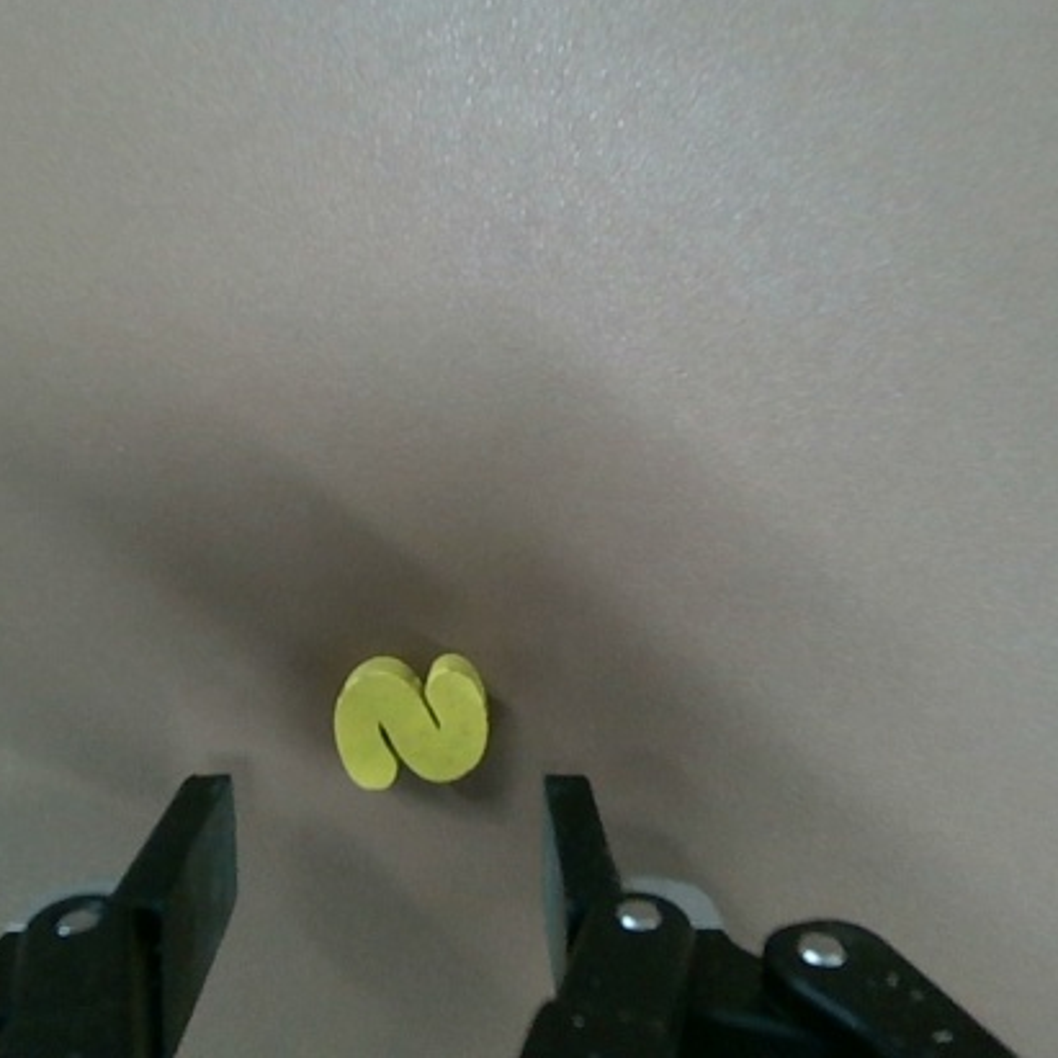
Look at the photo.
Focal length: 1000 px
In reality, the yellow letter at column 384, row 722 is 1.6 centimetres wide.
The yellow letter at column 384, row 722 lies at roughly 16.0 centimetres from the camera.
